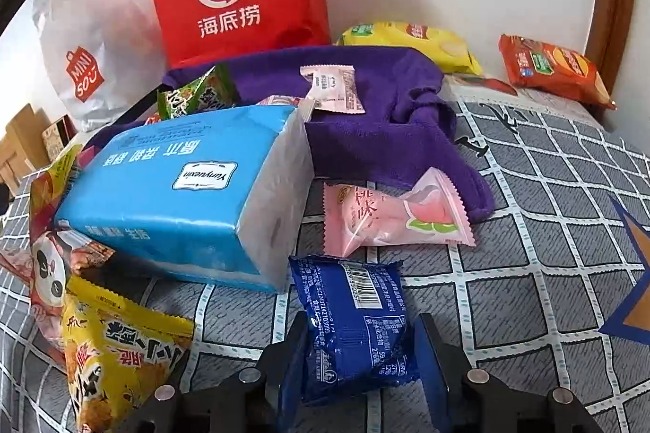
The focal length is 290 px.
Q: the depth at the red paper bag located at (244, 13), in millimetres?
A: Around 250 millimetres
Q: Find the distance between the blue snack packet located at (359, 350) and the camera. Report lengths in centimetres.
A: Around 10.3 centimetres
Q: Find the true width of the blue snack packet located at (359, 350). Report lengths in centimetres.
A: Around 3.8 centimetres
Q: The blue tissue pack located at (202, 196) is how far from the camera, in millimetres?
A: Around 95 millimetres
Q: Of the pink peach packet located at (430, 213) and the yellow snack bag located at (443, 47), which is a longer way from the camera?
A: The yellow snack bag
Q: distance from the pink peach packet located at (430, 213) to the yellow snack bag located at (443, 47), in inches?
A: Around 11.3 inches
